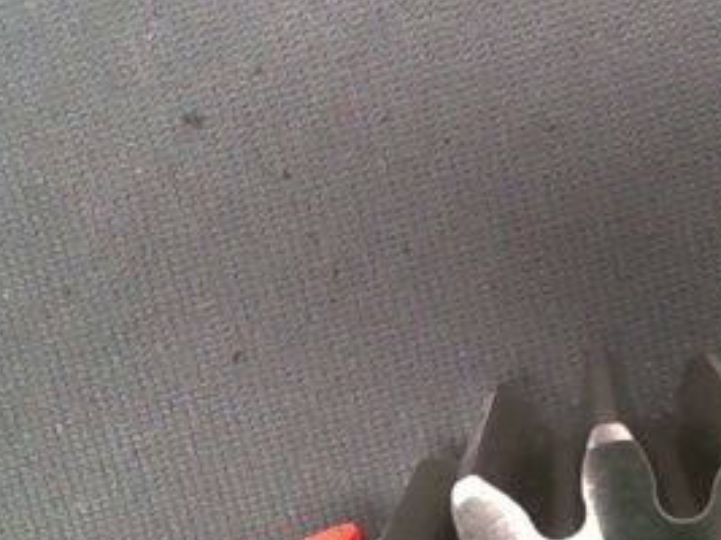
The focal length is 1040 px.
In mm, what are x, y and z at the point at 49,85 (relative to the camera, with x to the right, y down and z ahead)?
(-30, -18, 111)

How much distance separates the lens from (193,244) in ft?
0.364

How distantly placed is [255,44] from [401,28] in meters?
0.015

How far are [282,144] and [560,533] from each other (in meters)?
0.053

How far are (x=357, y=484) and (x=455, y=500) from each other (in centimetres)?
4.2

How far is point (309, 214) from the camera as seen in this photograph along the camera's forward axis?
10.9cm

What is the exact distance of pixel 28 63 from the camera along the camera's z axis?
0.111m

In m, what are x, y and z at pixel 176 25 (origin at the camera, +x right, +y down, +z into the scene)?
(-0.018, -0.024, 0.108)

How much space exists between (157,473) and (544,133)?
0.054 metres

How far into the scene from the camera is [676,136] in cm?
10.2

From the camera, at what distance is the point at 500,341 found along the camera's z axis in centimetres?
10.7

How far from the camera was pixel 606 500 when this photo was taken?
0.070m

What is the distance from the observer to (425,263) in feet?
0.353

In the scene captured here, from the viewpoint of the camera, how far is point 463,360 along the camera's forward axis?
10.8 cm

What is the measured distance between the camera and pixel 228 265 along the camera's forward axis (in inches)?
4.36

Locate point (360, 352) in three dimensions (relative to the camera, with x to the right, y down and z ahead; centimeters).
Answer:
(0.0, 0.9, 11.0)
